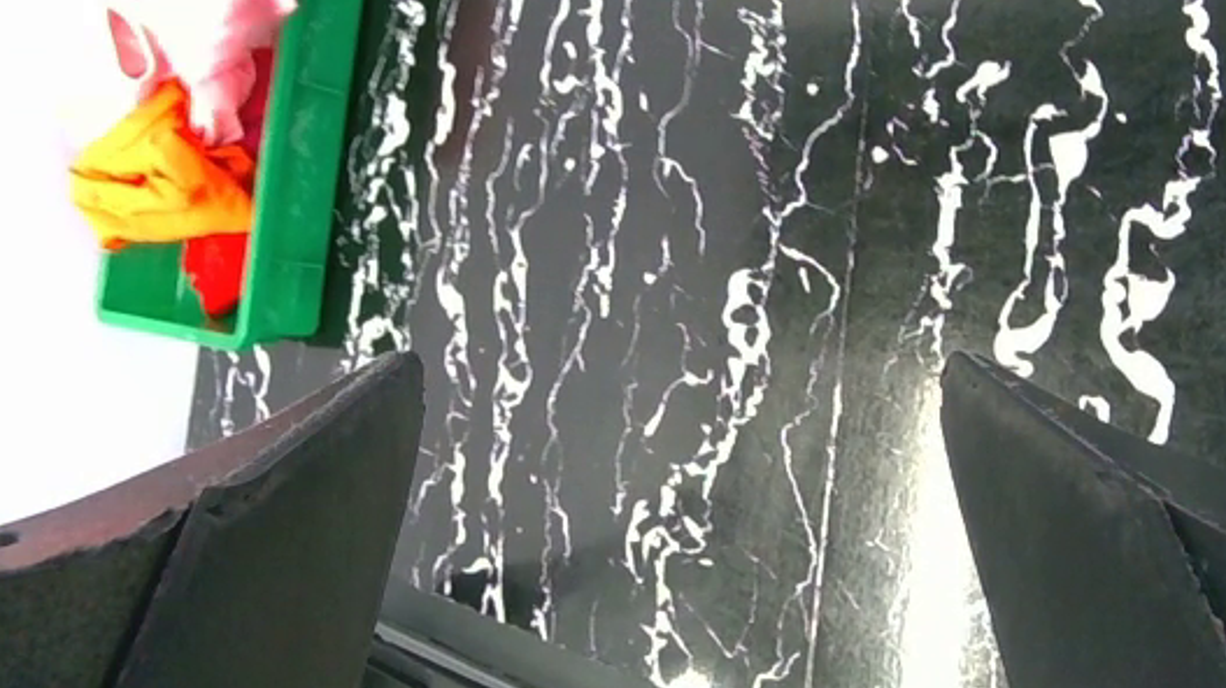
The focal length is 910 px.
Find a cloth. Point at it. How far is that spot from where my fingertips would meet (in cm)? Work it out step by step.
Where the fingertips would meet: at (677, 377), depth: about 14.9 cm
Cloth: at (150, 184), depth: about 63.8 cm
Forward = object depth - fingertip depth = 63.8 - 14.9 = 48.9 cm
Right of the fingertips: about -37.8 cm
Down from the fingertips: about -7.2 cm
Straight-line distance = sqrt(forward^2 + right^2 + down^2) = sqrt(48.9^2 + (-37.8)^2 + (-7.2)^2) = 62.2 cm
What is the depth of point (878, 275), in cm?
39.2
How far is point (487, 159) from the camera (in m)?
0.555
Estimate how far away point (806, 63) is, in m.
0.426
